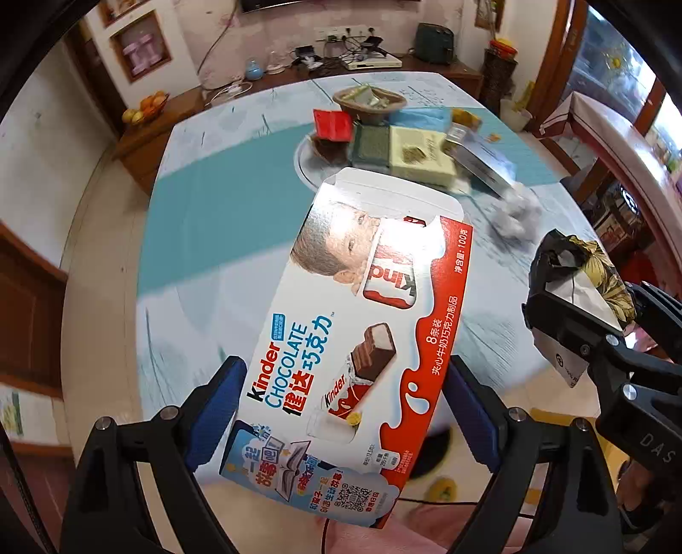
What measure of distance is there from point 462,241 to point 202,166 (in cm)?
38.9

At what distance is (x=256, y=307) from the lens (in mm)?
241

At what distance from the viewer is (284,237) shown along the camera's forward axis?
0.270 meters

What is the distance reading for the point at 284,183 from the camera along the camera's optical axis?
304 millimetres

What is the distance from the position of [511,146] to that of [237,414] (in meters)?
0.512

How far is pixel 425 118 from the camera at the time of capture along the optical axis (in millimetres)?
307

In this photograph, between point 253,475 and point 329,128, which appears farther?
point 329,128

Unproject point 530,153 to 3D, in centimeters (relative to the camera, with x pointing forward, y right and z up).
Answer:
(33.0, 33.9, 24.1)

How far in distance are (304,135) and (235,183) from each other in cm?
13.0

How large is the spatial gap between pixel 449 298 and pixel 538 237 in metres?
0.259

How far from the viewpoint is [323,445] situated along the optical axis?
9.4 cm

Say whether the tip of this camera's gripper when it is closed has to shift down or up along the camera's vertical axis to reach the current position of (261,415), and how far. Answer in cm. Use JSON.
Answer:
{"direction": "down", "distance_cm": 1.8}

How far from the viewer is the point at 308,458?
0.302 feet

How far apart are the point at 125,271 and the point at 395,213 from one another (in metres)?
1.517

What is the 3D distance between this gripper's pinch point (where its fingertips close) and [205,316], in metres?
0.173

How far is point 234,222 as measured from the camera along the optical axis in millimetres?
284

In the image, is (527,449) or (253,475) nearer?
(527,449)

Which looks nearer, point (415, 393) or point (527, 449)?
point (527, 449)

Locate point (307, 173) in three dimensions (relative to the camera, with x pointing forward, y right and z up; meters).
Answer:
(0.309, -0.042, 0.146)

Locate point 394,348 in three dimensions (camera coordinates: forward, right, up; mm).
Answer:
(104, 22, -24)

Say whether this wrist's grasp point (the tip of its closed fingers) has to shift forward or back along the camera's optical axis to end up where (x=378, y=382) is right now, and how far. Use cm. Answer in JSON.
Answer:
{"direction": "back", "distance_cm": 3.0}

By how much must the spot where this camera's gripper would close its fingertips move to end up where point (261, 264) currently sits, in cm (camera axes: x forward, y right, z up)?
(12.8, -8.0, 5.9)

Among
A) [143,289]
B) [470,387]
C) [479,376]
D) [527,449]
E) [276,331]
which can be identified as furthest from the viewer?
[143,289]

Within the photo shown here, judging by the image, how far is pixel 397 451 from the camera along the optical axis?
0.092 metres

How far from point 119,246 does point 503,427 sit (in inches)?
69.86

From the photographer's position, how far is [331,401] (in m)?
0.100

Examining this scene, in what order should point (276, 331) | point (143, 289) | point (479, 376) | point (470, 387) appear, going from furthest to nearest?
point (143, 289)
point (479, 376)
point (276, 331)
point (470, 387)
